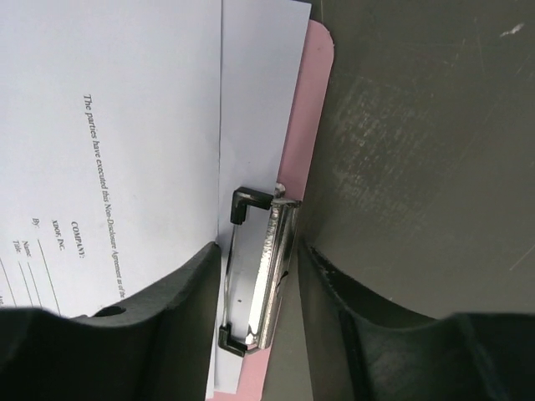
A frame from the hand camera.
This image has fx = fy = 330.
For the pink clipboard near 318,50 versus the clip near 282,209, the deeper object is the clip.
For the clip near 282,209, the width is 2.9 centimetres.
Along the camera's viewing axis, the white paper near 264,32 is 10.9 centimetres out.
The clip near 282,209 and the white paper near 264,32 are 6.7 centimetres apart.
